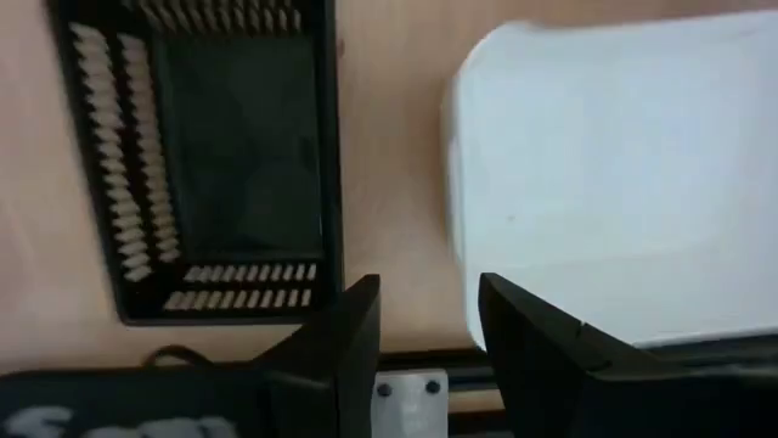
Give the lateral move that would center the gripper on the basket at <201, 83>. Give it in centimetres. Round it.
11 centimetres to the left.

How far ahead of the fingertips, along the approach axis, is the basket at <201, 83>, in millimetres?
Approximately 128 millimetres.

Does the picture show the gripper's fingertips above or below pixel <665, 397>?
Above.

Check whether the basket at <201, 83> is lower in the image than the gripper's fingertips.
No.

